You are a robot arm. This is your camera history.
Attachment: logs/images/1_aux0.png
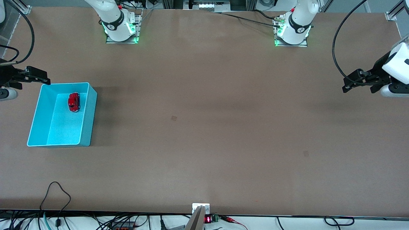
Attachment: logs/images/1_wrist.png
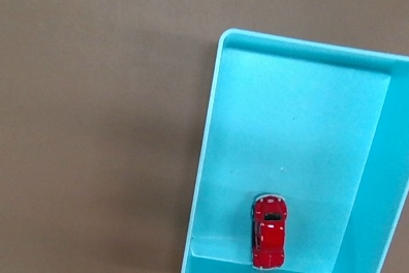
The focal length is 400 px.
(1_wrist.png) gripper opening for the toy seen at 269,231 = 4cm
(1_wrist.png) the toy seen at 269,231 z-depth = 54cm
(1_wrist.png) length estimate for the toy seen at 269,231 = 11cm
